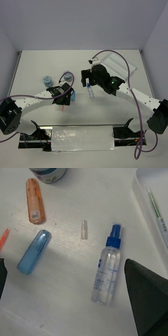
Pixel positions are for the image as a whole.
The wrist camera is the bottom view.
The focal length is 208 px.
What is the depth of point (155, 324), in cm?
9.5
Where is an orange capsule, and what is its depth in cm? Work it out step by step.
Position in the image: (35, 200)
Endpoints: (31, 178), (38, 224)
Size in the image = sqrt((38 - 31)^2 + (224 - 178)^2) = 47 px
Real size: about 8.8 cm
Depth = focal length * real size / size in the image = 208 * 8.8 / 47 = 38.9 cm
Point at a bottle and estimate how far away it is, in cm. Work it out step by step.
Position in the image: (106, 274)
Endpoints: (100, 304), (118, 224)
Size in the image = sqrt((118 - 100)^2 + (304 - 224)^2) = 82 px
Real size: about 12.9 cm
Depth = focal length * real size / size in the image = 208 * 12.9 / 82 = 32.7 cm
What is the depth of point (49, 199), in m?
0.381
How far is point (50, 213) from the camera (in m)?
0.377
